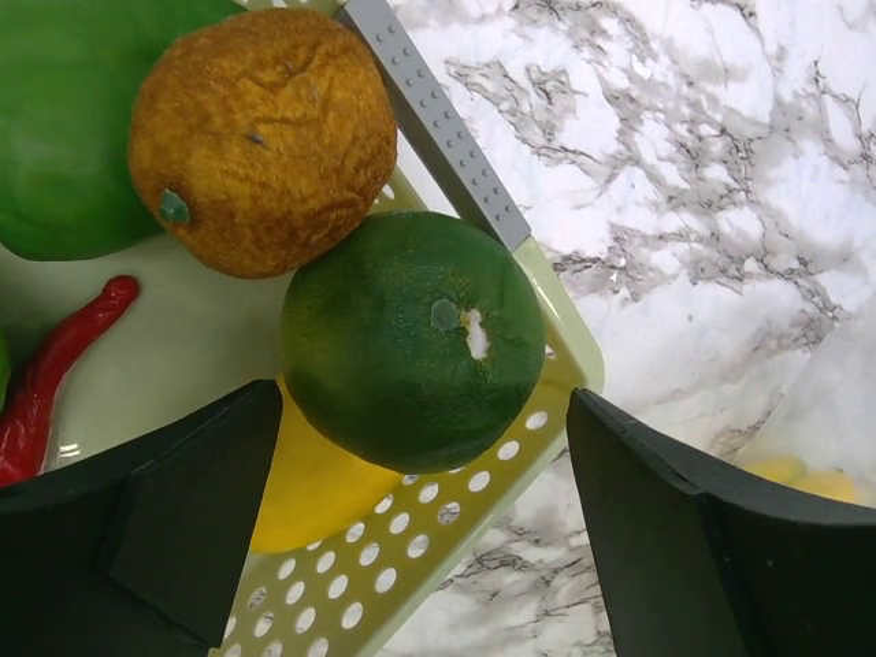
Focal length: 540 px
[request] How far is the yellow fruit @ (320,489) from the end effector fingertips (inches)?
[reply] roughly 2.1 inches
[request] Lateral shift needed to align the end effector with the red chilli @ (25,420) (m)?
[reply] left by 0.123 metres
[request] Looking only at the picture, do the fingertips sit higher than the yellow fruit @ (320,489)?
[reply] yes
